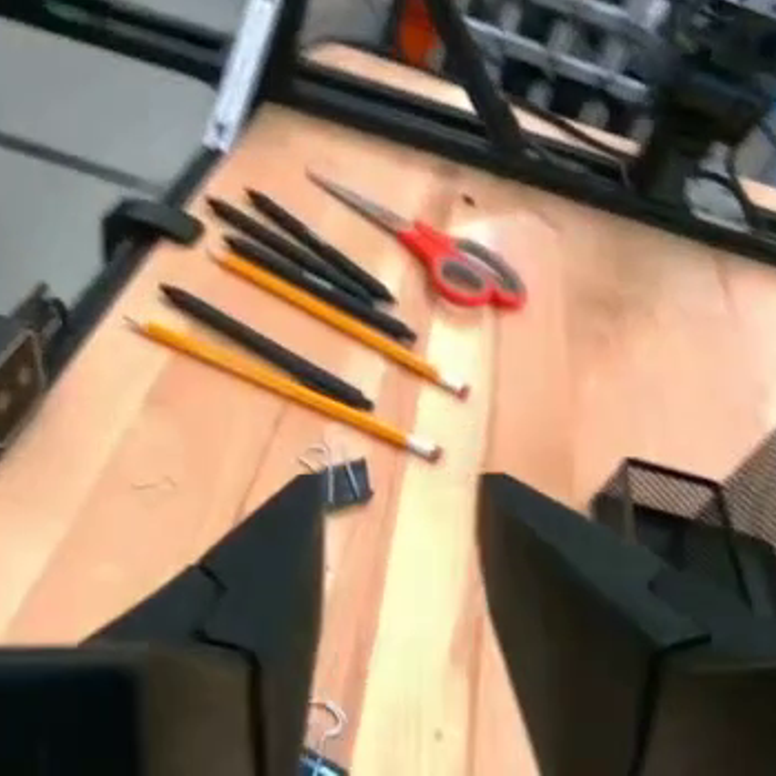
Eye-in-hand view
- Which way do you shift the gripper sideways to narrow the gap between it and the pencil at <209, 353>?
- Left.
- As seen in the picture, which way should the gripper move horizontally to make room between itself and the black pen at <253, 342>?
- Right.
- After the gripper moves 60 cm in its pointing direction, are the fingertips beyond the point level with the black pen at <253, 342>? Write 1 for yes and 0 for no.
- 1
